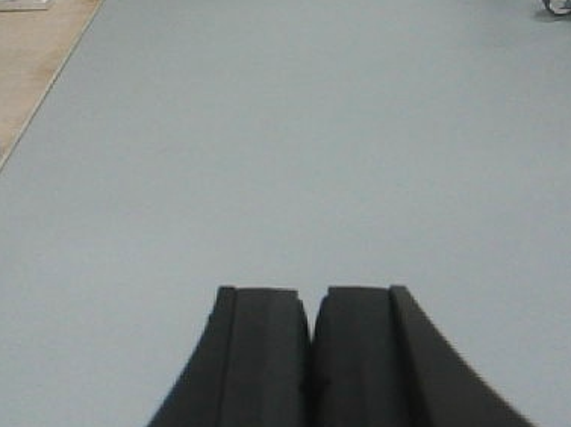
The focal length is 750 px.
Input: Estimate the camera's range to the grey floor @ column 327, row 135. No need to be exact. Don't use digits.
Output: Six feet.
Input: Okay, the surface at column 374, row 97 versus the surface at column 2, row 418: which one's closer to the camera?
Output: The surface at column 2, row 418.
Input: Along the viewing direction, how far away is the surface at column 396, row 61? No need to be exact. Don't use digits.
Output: Seven feet.
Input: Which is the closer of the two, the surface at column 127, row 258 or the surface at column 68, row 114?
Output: The surface at column 127, row 258.
